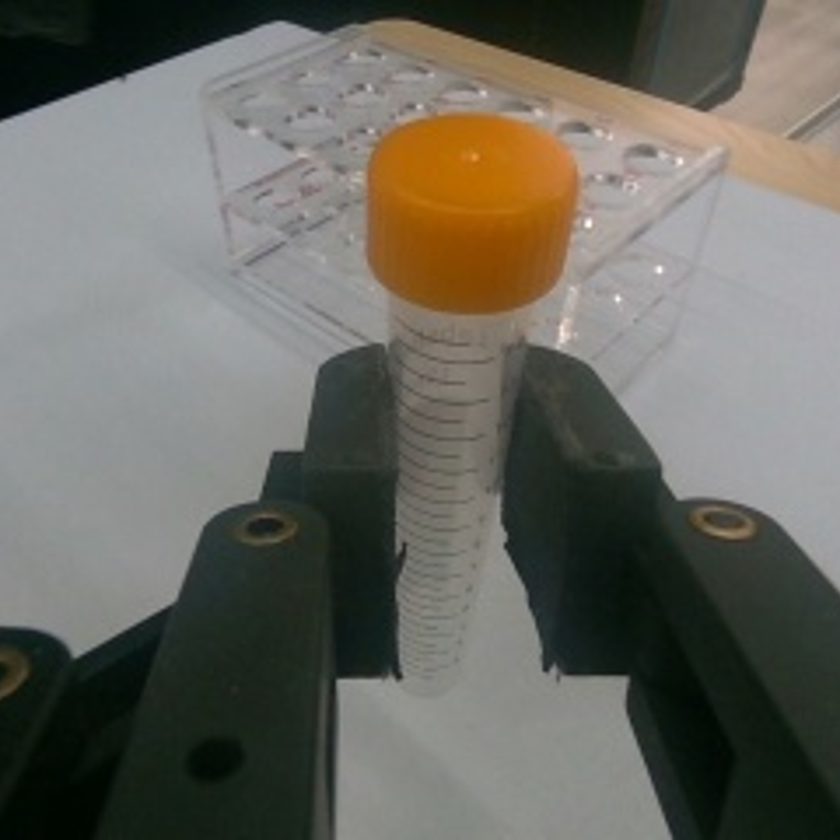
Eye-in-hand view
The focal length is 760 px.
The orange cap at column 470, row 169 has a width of 17 millimeters.
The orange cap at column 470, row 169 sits 64 millimeters from the camera.
